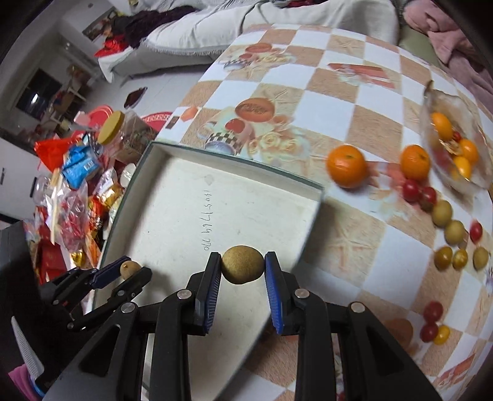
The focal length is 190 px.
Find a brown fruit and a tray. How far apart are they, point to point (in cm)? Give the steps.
Brown fruit: at (243, 265), depth ≈ 11.0 cm
Tray: at (190, 204), depth ≈ 20.3 cm
Gap across the image ≈ 7.0 cm
Depth gap = 20.3 - 11.0 = 9.3 cm
Distance = sqrt(gap across the image^2 + depth gap^2) = sqrt(7.0^2 + 9.3^2) = 11.6 cm
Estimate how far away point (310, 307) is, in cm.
6.7
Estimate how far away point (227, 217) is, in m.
0.185
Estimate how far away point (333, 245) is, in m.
0.150
